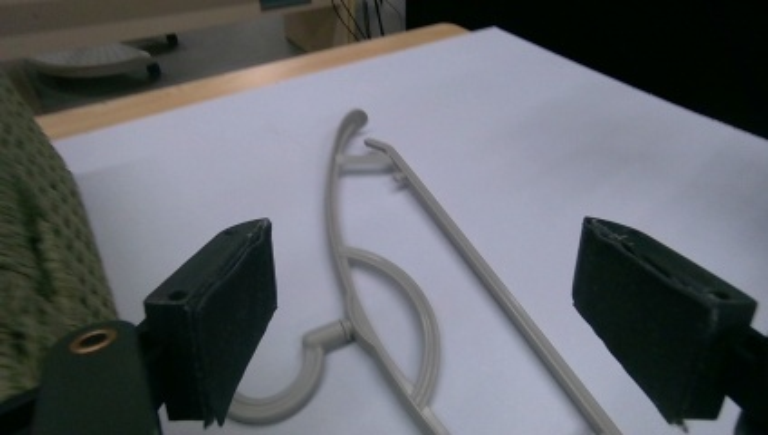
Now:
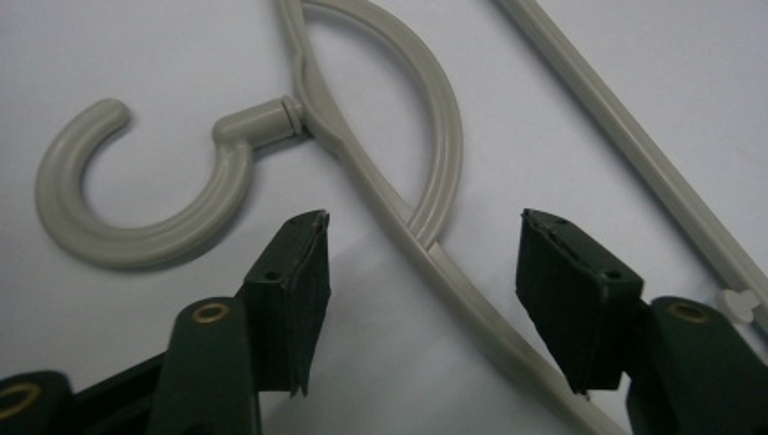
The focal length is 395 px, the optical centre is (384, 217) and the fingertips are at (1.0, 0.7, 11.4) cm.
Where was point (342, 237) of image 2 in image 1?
[375, 410]
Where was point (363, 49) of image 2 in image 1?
[382, 286]
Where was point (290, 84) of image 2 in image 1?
[344, 311]
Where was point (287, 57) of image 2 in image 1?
[341, 295]
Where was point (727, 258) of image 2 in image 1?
[592, 413]
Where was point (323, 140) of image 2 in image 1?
[362, 343]
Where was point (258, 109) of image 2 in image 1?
[327, 326]
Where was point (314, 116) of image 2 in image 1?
[357, 329]
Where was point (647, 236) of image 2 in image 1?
[551, 400]
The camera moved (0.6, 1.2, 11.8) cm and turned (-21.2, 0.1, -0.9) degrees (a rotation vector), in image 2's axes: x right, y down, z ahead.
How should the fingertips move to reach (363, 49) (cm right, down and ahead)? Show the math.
Match in image 1: (382, 286)
Lens distortion: small
Corrected for the turn = (382, 286) rotated by (21.2, -0.1, 0.9) degrees = (381, 138)
Parallax in y = 138 - 49 = 89 px
Pixels from centre = 138 - 217 = -79 px
Depth = (focal length * move down - pixels from centre * move ahead) / parallax = (395 * 1.2 - (-79) * 11.8) / 89 = (474 - (-932.2)) / 89 = 1406.2 / 89 = 15.8 cm
Right of the camera = (x - centre x) * depth / focal length = (363 - 384) * 15.8 / 395 = -0.8 cm
Down from the camera = (y - centre y) * depth / focal length = (49 - 217) * 15.8 / 395 = -6.7 cm
From the fingertips = (right, down, depth) - fingertips = (-0.8, -6.7, 15.8) - (1.0, 0.7, 11.4) = (-1.8, -7.4, 4.4) cm
Between the fingers? no
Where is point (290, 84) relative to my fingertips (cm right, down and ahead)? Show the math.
Match in image 1: (344, 311)
Lens distortion: small
Corrected for the turn = (344, 311) rotated by (21.2, -0.1, 0.9) degrees = (344, 162)
Parallax in y = 162 - 84 = 78 px
Pixels from centre = 162 - 217 = -55 px
Depth = (focal length * move down - pixels from centre * move ahead) / parallax = (395 * 1.2 - (-55) * 11.8) / 78 = (474 - (-649)) / 78 = 1123 / 78 = 14.4 cm
Right of the camera = (x - centre x) * depth / focal length = (290 - 384) * 14.4 / 395 = -3.4 cm
Down from the camera = (y - centre y) * depth / focal length = (84 - 217) * 14.4 / 395 = -4.8 cm
From the fingertips = (right, down, depth) - fingertips = (-3.4, -4.8, 14.4) - (1.0, 0.7, 11.4) = (-4.4, -5.5, 3.0) cm
Between the fingers? no
